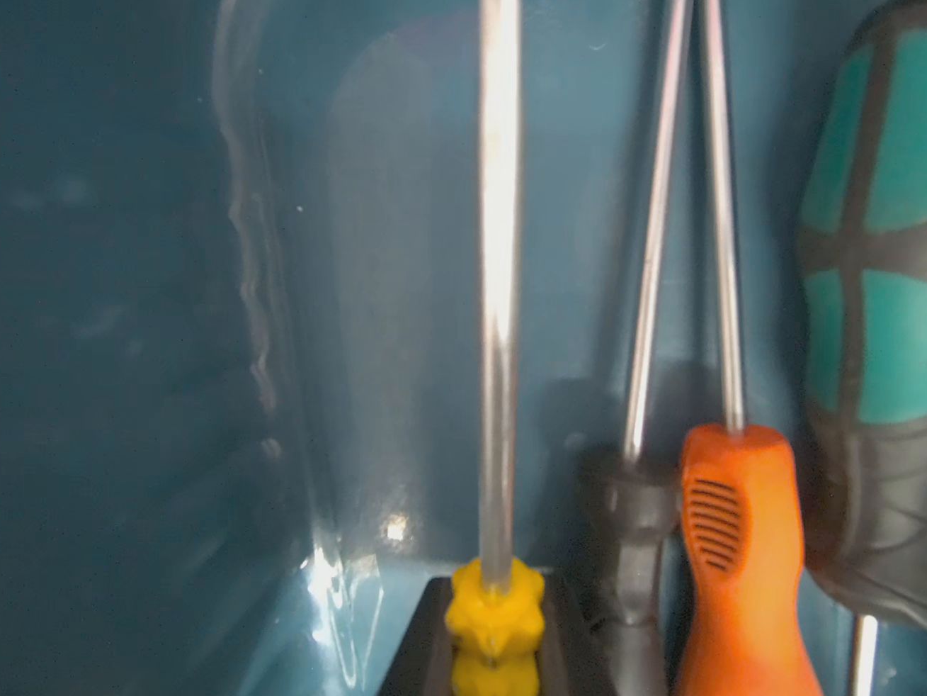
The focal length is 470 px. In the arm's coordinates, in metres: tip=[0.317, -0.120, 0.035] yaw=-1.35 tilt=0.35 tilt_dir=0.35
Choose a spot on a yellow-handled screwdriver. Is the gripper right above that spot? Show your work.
Yellow-handled screwdriver: at (496, 629)
Going straight down, the gripper lands at: (469, 584)
Offset right in the picture ≈ 0.005 m
Offset up in the picture ≈ 0.009 m, after correcting for the viewing angle (in raw pixels, the point is below the landing spot)
Picture right, in the arm's axes = (cos(yaw), sin(yaw)) = (cos(-1.35), sin(-1.35)) = (0.219, -0.976)
Picture up, in the arm's axes = (-sin(yaw), cos(yaw)) = (0.976, 0.219)
Move = offset right × picture right + offset up × picture up = 0.005 × (0.219, -0.976) + 0.009 × (0.976, 0.219) = (0.010, -0.003) m
New position = tip + move = (0.317, -0.120) + (0.010, -0.003) = (0.327, -0.123) m
Length of the move = √(0.010² + (-0.003)²) = 0.010 m
Lined up (within 0.02 m)? 0.010 < 0.02, so yes
